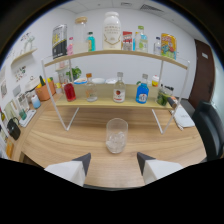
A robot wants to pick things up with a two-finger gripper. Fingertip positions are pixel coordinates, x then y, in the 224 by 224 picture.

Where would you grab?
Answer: [[103, 131], [130, 132]]

